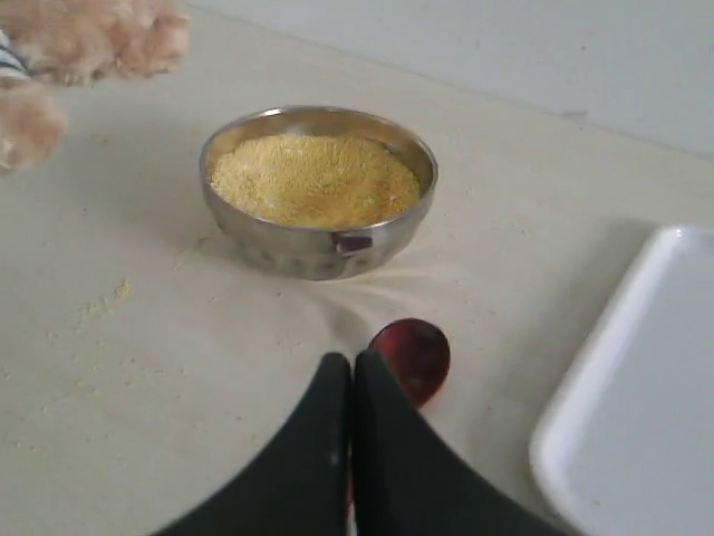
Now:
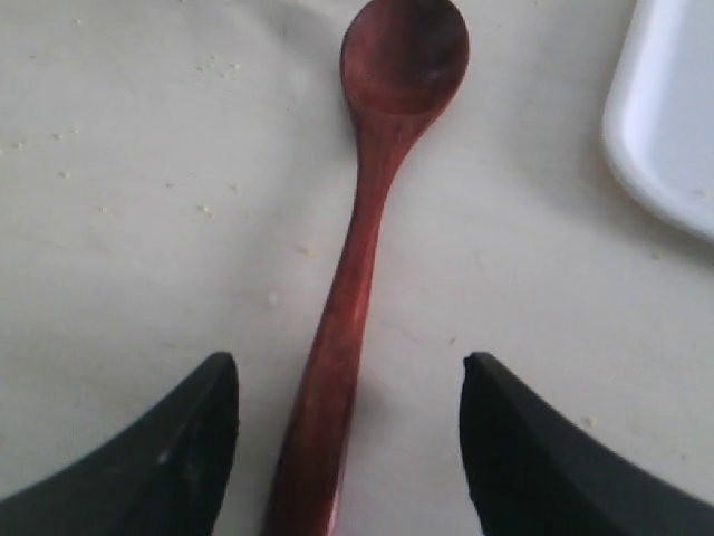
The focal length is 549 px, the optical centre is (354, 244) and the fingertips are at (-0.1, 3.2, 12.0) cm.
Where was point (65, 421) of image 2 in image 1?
out of view
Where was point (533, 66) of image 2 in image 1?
[497, 383]
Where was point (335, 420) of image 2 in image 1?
out of view
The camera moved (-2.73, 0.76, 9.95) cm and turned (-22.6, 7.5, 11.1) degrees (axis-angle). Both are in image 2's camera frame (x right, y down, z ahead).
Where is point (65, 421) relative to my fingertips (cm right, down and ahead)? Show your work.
In image 1: out of view, so can't triangulate
Depth by eye ≈ 13.3 cm
Right of the camera = (x - centre x) × depth / focal length = (65 - 354) × 13.3 / 549 = -7.0 cm
Down from the camera = (y - centre y) × depth / focal length = (421 - 244) × 13.3 / 549 = 4.3 cm
Offset = (right, down, depth) - fingertips = (-7.0, 4.3, 13.3) - (-0.1, 3.2, 12.0) = (-6.9, 1.1, 1.3) cm
Between the fingers? no
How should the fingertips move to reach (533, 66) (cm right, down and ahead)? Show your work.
In image 1: (497, 383)
Lens distortion: small
Corrected for the turn = (497, 383) rotated by (22.6, -7.5, -11.1) degrees = (423, 141)
Shift in x = 423 - 533 = -110 px
Pixels from centre = 423 - 354 = 69 px
Depth = (focal length × move right - pixels from centre × move ahead) / shift = (549 × (-2.73) - 69 × 9.95) / (-110) = (-1498.77 - 686.55) / (-110) = -2185.32 / (-110) = 19.9 cm
Right of the camera = (x - centre x) × depth / focal length = (533 - 354) × 19.9 / 549 = 6.5 cm
Down from the camera = (y - centre y) × depth / focal length = (66 - 244) × 19.9 / 549 = -6.5 cm
Offset = (right, down, depth) - fingertips = (6.5, -6.5, 19.9) - (-0.1, 3.2, 12.0) = (6.6, -9.7, 7.9) cm
Between the fingers? no
